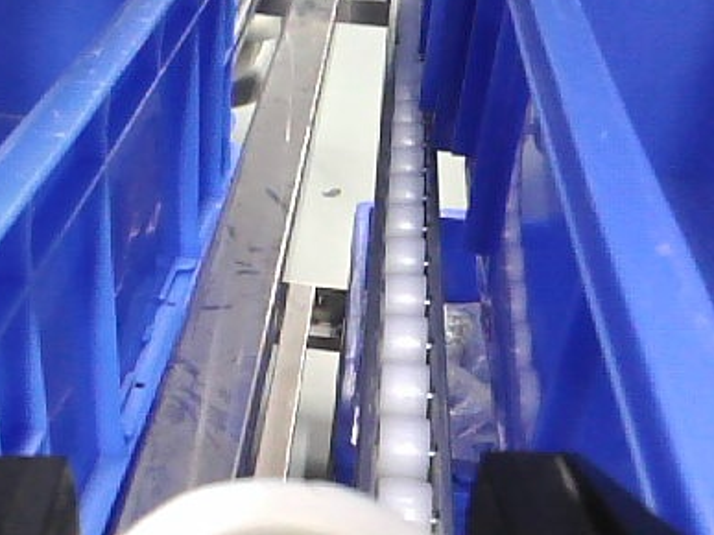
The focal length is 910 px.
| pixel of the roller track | 410,281 |
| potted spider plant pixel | not in frame |
